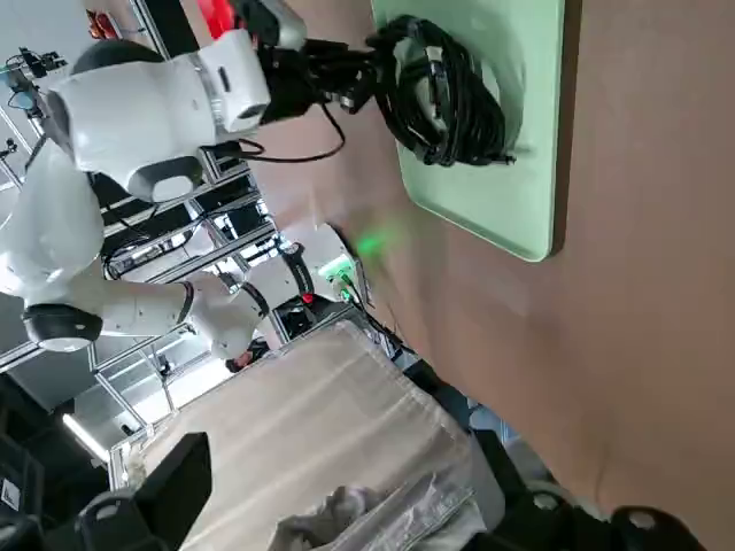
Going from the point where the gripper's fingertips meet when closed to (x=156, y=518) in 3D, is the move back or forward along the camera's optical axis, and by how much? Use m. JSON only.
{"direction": "back", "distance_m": 0.050}

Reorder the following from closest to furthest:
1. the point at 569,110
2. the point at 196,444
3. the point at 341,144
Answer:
the point at 196,444
the point at 569,110
the point at 341,144

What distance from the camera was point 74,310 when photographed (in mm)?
648

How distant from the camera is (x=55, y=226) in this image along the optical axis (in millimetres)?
514

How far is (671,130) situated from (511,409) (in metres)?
0.556

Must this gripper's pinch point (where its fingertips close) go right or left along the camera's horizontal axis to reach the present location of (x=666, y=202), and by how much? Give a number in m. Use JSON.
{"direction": "right", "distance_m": 0.248}

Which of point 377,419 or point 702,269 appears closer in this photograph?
point 702,269

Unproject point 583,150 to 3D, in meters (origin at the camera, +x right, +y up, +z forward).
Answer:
(0.193, 0.114, 0.396)

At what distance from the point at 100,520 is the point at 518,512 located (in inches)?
3.46

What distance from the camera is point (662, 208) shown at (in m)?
0.360

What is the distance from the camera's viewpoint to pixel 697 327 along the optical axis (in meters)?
0.384

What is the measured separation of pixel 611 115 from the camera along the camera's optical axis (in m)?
0.358

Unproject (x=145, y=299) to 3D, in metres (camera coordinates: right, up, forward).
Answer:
(-0.417, -0.040, 0.825)

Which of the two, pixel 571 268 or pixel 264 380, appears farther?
pixel 264 380

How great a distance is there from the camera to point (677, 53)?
0.299 meters

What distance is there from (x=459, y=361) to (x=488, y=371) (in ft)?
0.301

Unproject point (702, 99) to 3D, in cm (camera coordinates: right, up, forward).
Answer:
(22.6, 12.1, 29.9)

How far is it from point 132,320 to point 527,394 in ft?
2.264

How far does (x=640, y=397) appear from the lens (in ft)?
1.594

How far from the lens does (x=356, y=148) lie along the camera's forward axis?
788mm

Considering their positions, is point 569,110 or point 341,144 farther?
point 341,144

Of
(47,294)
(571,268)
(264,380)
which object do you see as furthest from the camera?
(264,380)

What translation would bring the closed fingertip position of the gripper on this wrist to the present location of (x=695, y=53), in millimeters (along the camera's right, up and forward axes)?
(223, 202, 134)

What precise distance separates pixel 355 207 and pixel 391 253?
13.0 cm

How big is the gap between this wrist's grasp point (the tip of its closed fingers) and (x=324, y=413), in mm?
1663

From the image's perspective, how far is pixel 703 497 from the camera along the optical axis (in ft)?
1.570

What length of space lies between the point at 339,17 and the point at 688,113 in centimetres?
48.7
